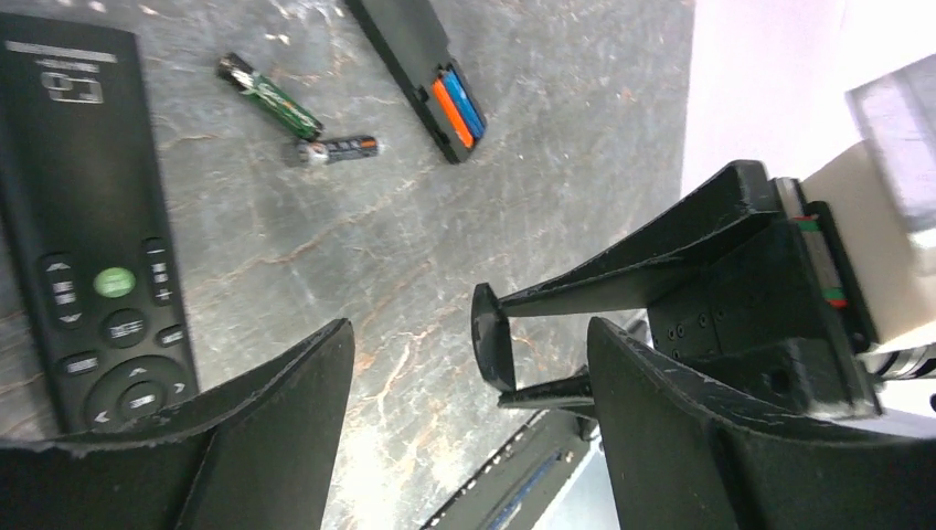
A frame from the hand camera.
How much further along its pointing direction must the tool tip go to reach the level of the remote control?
0.7 inches
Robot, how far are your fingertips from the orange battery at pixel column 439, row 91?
5.7 inches
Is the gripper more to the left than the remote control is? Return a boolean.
False
